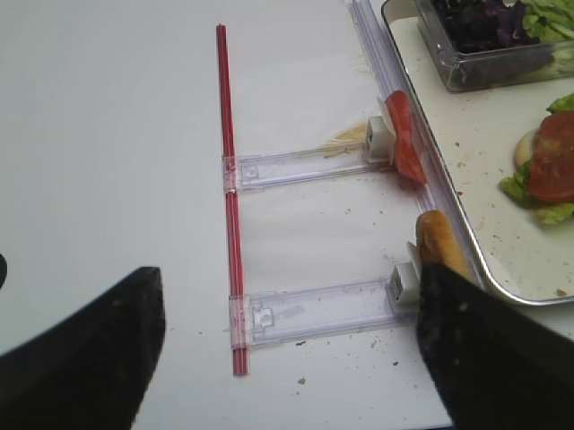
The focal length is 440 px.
I'd like to know which is nearer the camera: the spot at (223, 341) or the spot at (245, 145).
[1] the spot at (223, 341) [2] the spot at (245, 145)

[1]

Identify whichever of the spot at (239, 306) and the spot at (57, 119) lies farther from the camera.
[1] the spot at (57, 119) [2] the spot at (239, 306)

[1]

What's the camera's distance to the spot at (522, 62)?
[1] 41.5 centimetres [2] 22.7 centimetres

[1]

Is the gap between the camera and the spot at (39, 262) smaller than 20 centimetres?
[1] No [2] Yes

[1]

I want to know how far the spot at (426, 226) is from the camera.
[1] 14.6 centimetres [2] 53.6 centimetres [3] 28.0 centimetres [4] 102.7 centimetres

[3]

